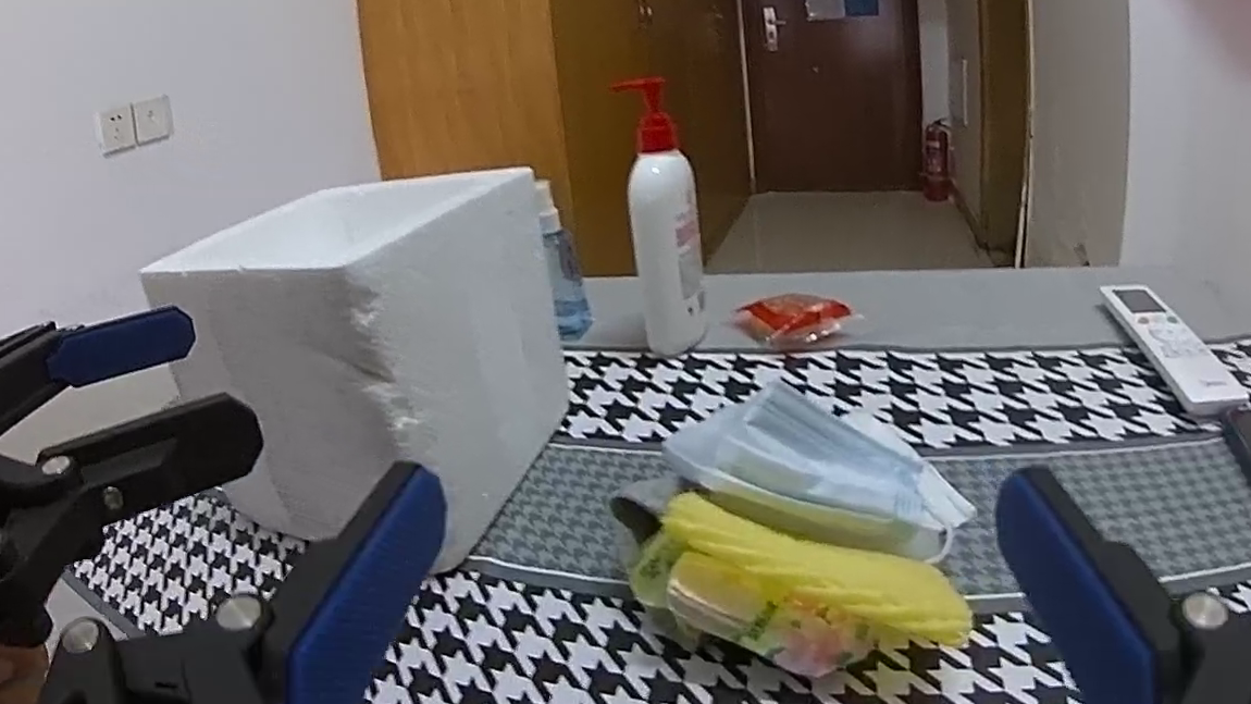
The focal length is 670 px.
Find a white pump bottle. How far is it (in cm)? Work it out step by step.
Location: (667, 245)
Endpoints: (647, 78), (679, 353)
Size in pixels = sqrt((679 - 647)^2 + (353 - 78)^2) = 277 px
True size ≈ 20.0 cm
Depth = focal length * true size / size in pixels = 670 * 20.0 / 277 = 48.4 cm
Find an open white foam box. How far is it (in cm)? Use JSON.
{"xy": [382, 343], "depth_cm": 24.2}
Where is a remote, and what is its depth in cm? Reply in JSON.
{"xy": [1171, 348], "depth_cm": 37.6}
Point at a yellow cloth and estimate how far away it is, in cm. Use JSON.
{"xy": [828, 566], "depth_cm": 21.9}
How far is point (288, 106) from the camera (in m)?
1.31
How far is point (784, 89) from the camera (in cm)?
384.1
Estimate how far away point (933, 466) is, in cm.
33.8
